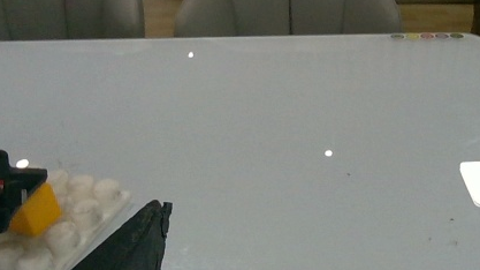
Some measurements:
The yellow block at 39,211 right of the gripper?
Nope.

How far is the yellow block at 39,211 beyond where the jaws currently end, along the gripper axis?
I'd say 22.1 cm.

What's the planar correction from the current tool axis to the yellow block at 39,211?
It's 23.8 cm to the left and 21.3 cm down in the gripper's frame.

